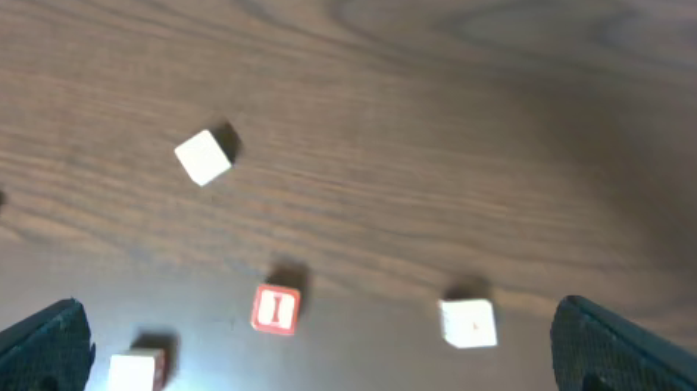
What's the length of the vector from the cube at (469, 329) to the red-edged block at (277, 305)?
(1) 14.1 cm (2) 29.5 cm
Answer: (1) 14.1 cm
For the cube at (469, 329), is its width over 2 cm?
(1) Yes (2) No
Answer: (1) Yes
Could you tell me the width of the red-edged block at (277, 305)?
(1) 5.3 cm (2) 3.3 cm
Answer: (2) 3.3 cm
